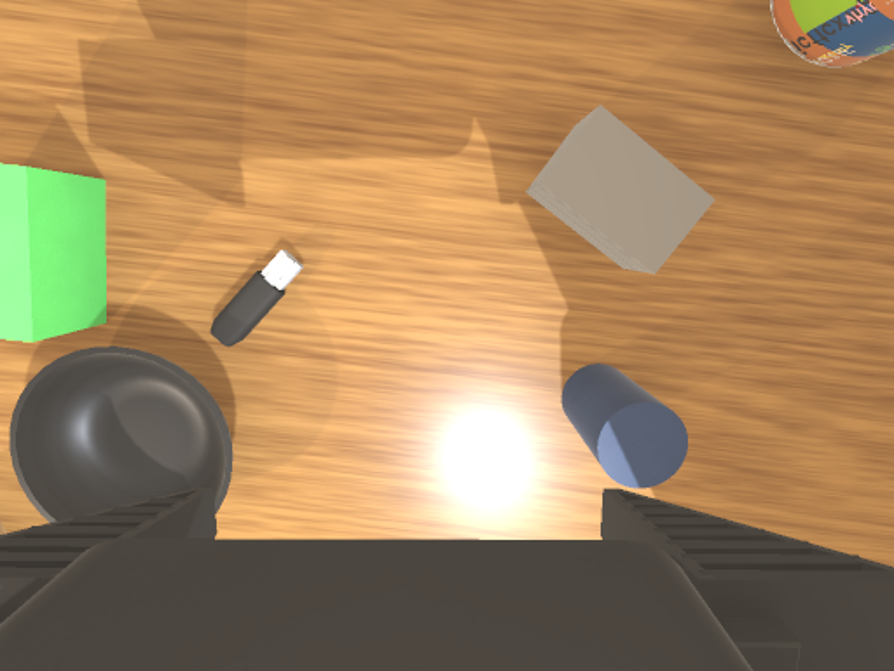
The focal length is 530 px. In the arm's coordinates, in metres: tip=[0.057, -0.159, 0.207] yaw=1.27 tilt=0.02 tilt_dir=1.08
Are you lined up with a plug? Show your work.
Plug: at (255, 299)
Going straight down, the gripper lands at: (425, 371)
Gap right in the image ≈ -0.078 m
Gap up in the image ≈ 0.038 m
Image right, in the arm's axes = (cos(yaw), sin(yaw)) = (cos(1.27), sin(1.27)) = (0.296, 0.955)
Image up, in the arm's axes = (-sin(yaw), cos(yaw)) = (-0.955, 0.296)
Move = gap right × image right + gap up × image up = -0.078 × (0.296, 0.955) + 0.038 × (-0.955, 0.296) = (-0.059, -0.063) m
New position = tip + move = (0.057, -0.159) + (-0.059, -0.063) = (-0.002, -0.222) m
Length of the move = √((-0.059)² + (-0.063)²) = 0.086 m
Lined up (within 0.02 m)? 0.086 ≥ 0.02, so no
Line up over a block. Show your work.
Block: at (620, 193)
Going straight down, the gripper lands at: (425, 371)
Gap right in the image ≈ 0.080 m
Gap up in the image ≈ 0.083 m
Image right, in the arm's axes = (cos(yaw), sin(yaw)) = (cos(1.27), sin(1.27)) = (0.296, 0.955)
Image up, in the arm's axes = (-sin(yaw), cos(yaw)) = (-0.955, 0.296)
Move = gap right × image right + gap up × image up = 0.080 × (0.296, 0.955) + 0.083 × (-0.955, 0.296) = (-0.056, 0.101) m
New position = tip + move = (0.057, -0.159) + (-0.056, 0.101) = (0.001, -0.058) m
Length of the move = √((-0.056)² + 0.101²) = 0.115 m
Lined up before moving (within 0.02 m)? 0.115 ≥ 0.02, so no
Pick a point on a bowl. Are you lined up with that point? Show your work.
Bowl: at (116, 434)
Going straight down, the gripper lands at: (425, 371)
Gap right in the image ≈ -0.155 m
Gap up in the image ≈ -0.030 m
Image right, in the arm's axes = (cos(yaw), sin(yaw)) = (cos(1.27), sin(1.27)) = (0.296, 0.955)
Image up, in the arm's axes = (-sin(yaw), cos(yaw)) = (-0.955, 0.296)
Move = gap right × image right + gap up × image up = -0.155 × (0.296, 0.955) + (-0.030) × (-0.955, 0.296) = (-0.017, -0.157) m
New position = tip + move = (0.057, -0.159) + (-0.017, -0.157) = (0.040, -0.316) m
Length of the move = √((-0.017)² + (-0.157)²) = 0.158 m
Lined up (within 0.02 m)? 0.158 ≥ 0.02, so no
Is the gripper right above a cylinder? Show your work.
Cylinder: at (624, 427)
Going straight down, the gripper lands at: (425, 371)
Gap right in the image ≈ 0.078 m
Gap up in the image ≈ -0.006 m
Image right, in the arm's axes = (cos(yaw), sin(yaw)) = (cos(1.27), sin(1.27)) = (0.296, 0.955)
Image up, in the arm's axes = (-sin(yaw), cos(yaw)) = (-0.955, 0.296)
Move = gap right × image right + gap up × image up = 0.078 × (0.296, 0.955) + (-0.006) × (-0.955, 0.296) = (0.029, 0.073) m
New position = tip + move = (0.057, -0.159) + (0.029, 0.073) = (0.086, -0.086) m
Length of the move = √(0.029² + 0.073²) = 0.079 m
Lined up (within 0.02 m)? 0.079 ≥ 0.02, so no
